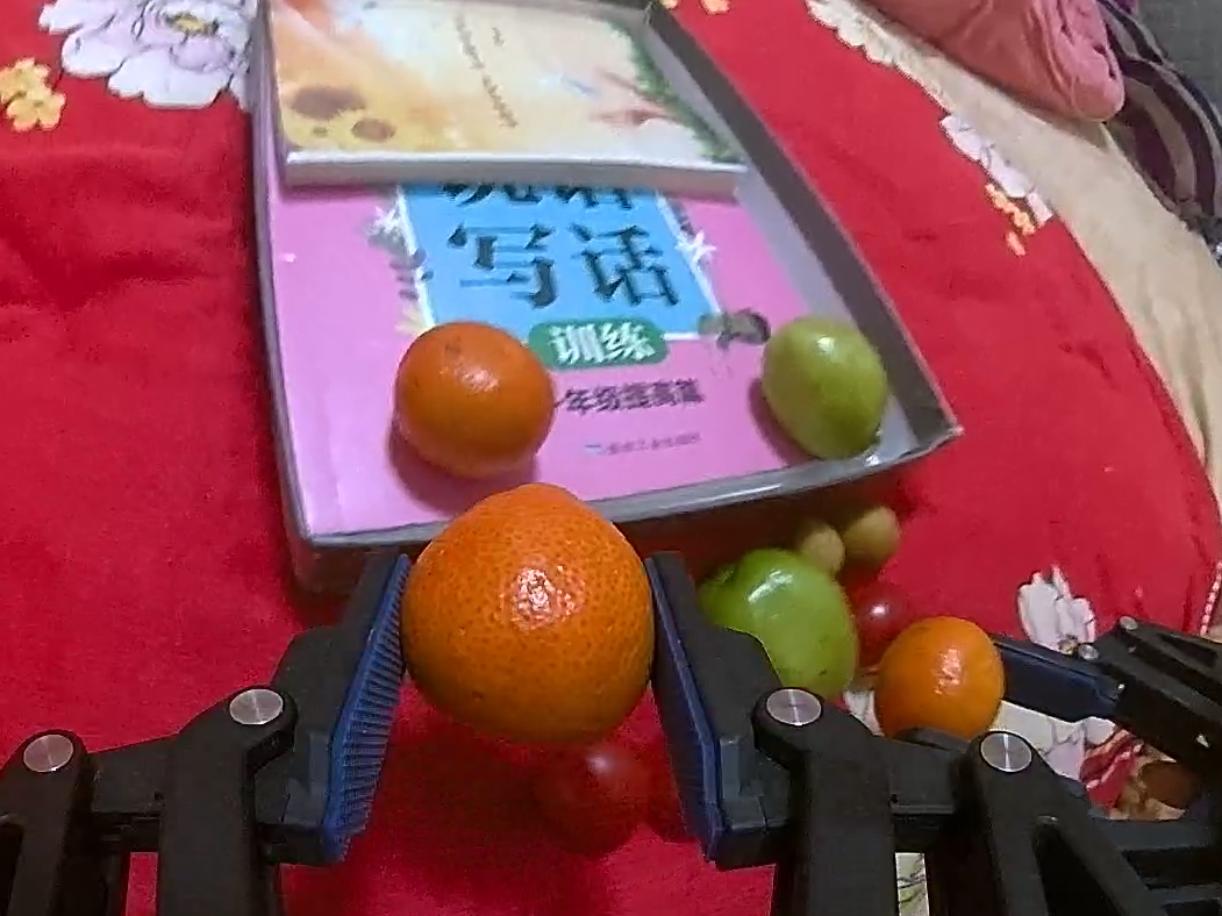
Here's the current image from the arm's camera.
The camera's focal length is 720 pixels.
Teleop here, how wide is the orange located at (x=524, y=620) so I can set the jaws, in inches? About 1.4 in.
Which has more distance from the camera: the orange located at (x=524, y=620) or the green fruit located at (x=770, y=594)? The green fruit.
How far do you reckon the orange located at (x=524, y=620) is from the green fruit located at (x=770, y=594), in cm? About 11.1 cm.
